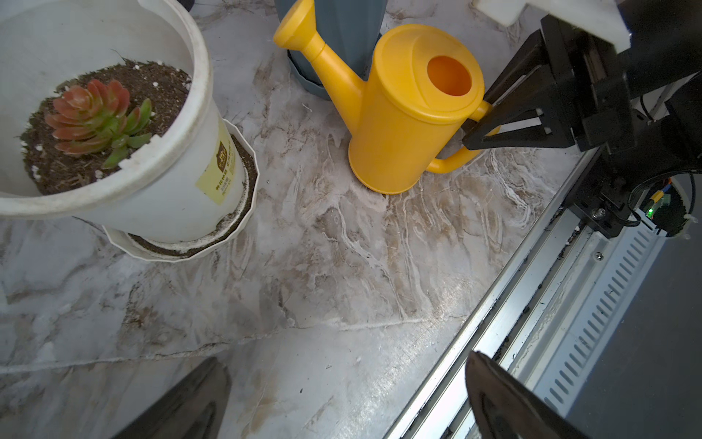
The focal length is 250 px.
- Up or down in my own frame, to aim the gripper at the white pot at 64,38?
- Move up.
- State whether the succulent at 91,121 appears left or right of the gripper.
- I'm going with left.
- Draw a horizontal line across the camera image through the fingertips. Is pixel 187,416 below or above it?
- In the camera image, pixel 187,416 is below the fingertips.
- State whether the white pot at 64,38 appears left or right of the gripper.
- I'm going with left.
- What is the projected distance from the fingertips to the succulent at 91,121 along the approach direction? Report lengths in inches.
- I'd say 4.9 inches.
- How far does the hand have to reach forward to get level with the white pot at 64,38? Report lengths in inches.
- Approx. 6.3 inches.
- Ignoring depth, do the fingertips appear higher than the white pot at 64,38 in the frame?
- No.
